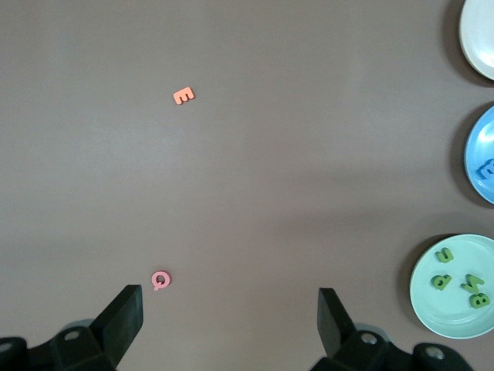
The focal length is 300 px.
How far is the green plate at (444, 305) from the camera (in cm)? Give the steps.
Real span: about 19.2 cm
Edge pixels: (451, 236), (451, 338)
Apparent span = 338 - 236 = 102 px
Distance = focal length * real span / apparent span = 300 * 19.2 / 102 = 56.5 cm
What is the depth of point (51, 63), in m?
0.51
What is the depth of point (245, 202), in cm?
54.5
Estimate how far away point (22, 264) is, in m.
0.55
